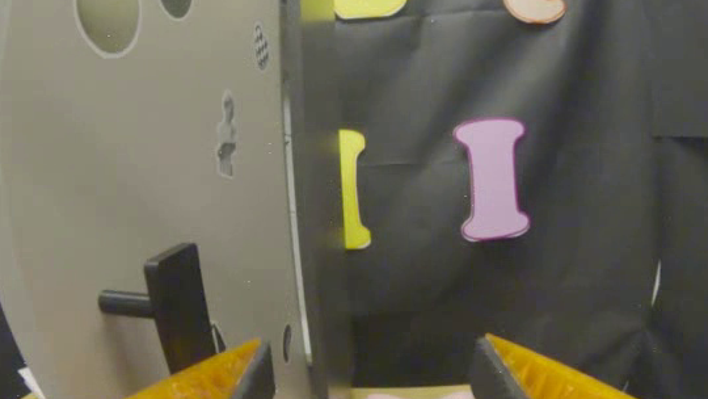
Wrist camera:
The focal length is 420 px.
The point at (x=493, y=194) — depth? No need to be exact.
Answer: 95 cm
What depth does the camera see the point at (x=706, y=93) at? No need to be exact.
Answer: 65 cm
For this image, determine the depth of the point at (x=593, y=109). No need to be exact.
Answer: 88 cm
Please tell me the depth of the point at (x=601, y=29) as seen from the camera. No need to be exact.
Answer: 85 cm
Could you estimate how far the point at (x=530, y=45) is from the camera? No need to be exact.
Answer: 89 cm
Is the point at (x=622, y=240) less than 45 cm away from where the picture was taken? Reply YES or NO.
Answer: NO
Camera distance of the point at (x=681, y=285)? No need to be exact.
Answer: 79 cm
